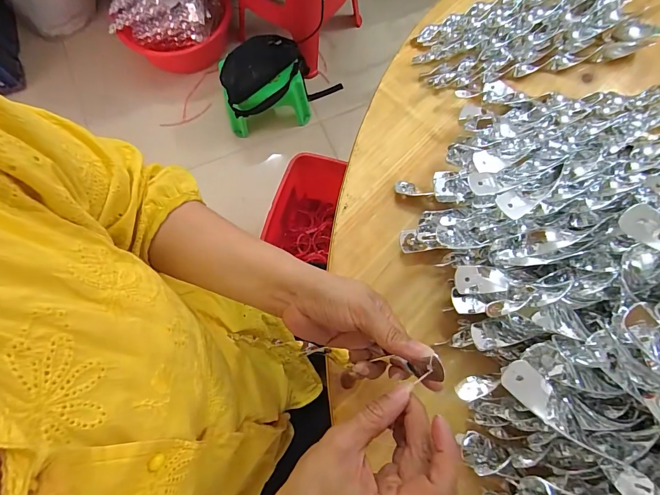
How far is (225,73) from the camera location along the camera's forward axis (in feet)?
3.614

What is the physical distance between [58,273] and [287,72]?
3.735 feet

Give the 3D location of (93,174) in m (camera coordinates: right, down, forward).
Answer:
(-0.184, -0.056, 0.270)

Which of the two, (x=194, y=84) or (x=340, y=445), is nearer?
(x=340, y=445)

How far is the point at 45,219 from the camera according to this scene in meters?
0.207

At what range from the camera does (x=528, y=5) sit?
439 millimetres

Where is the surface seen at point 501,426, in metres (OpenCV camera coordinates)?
(0.158, 0.165, 0.321)

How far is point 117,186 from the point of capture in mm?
288

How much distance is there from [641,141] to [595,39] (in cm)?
17.7

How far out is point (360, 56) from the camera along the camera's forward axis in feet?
4.999

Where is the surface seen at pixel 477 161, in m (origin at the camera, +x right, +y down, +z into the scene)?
(0.141, -0.082, 0.332)

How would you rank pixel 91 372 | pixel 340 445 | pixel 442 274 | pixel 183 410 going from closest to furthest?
1. pixel 91 372
2. pixel 340 445
3. pixel 183 410
4. pixel 442 274

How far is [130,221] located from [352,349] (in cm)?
22.4

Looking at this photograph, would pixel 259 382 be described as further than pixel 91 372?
Yes

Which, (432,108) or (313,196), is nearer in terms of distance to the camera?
(432,108)

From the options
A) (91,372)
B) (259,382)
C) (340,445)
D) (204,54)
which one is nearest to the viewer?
(91,372)

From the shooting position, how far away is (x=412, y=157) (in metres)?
0.413

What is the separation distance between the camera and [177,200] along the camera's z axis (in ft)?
1.091

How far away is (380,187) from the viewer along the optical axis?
0.401m

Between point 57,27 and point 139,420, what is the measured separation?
1.711 meters

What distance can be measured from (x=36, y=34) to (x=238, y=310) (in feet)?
5.220

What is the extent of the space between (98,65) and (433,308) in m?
1.681

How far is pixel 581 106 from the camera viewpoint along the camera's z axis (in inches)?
15.94
